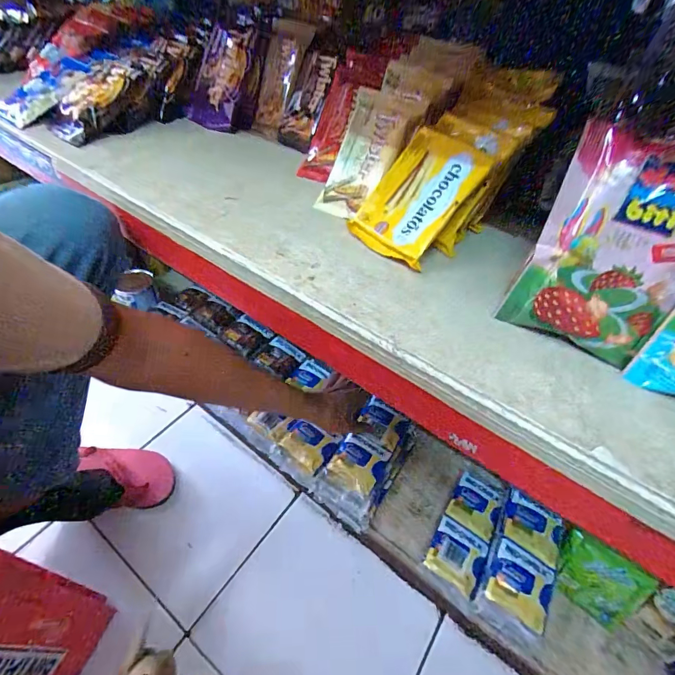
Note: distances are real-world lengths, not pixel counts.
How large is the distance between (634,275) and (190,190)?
1.504 ft

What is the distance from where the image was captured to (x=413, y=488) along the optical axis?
65.2 cm

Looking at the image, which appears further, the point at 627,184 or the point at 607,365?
the point at 607,365

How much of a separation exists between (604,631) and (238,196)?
782 millimetres

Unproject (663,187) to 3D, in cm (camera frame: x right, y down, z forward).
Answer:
(21.6, -9.9, 24.3)

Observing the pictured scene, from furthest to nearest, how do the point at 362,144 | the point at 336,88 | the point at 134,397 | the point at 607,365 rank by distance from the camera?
the point at 134,397, the point at 336,88, the point at 362,144, the point at 607,365

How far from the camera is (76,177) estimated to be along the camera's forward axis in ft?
1.46

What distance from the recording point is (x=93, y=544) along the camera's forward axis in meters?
0.59

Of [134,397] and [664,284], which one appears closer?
[664,284]

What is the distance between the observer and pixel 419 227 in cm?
35.5

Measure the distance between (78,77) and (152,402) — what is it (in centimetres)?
57.2

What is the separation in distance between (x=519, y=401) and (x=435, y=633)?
0.51 m

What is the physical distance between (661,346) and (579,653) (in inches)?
19.71

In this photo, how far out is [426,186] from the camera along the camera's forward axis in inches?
14.15

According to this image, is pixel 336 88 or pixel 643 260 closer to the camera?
pixel 643 260

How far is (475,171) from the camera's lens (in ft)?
1.10

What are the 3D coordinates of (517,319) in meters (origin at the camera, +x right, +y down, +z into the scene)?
(0.152, -0.015, 0.310)

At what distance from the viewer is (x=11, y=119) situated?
20.91 inches

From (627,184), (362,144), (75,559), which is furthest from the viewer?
(75,559)

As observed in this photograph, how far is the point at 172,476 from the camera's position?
69.1 cm

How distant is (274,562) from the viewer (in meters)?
0.63

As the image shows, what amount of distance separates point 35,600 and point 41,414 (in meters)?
0.21

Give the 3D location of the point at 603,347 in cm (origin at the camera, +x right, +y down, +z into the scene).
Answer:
(20.5, 0.8, 28.3)
